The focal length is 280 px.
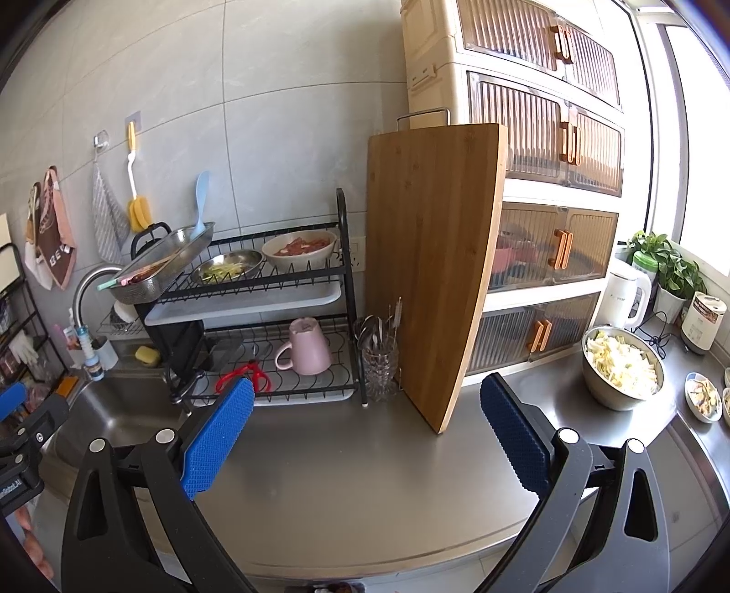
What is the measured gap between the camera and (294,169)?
53.5cm

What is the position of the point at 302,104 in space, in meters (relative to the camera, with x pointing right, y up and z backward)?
(-0.128, 0.404, -0.467)

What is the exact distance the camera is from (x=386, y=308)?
0.582 metres

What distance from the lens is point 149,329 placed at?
0.435 metres

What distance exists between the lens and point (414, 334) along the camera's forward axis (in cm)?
48.9

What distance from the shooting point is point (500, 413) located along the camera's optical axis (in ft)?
0.288

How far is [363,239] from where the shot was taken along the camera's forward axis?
0.630 meters

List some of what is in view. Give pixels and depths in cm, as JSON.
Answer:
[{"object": "tall bamboo cutting board", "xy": [434, 274], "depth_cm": 40.7}]

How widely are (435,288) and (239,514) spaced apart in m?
0.489

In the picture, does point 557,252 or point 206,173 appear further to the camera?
point 206,173

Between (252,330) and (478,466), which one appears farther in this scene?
(252,330)

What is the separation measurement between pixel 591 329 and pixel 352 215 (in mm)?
646

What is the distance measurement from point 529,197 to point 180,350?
0.757 metres

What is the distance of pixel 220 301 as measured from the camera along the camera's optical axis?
41.7 centimetres

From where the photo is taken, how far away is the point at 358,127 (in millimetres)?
508

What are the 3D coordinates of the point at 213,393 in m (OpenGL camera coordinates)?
(-0.325, -0.200, -0.519)

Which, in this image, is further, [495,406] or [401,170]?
[401,170]

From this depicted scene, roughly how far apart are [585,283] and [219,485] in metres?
0.838
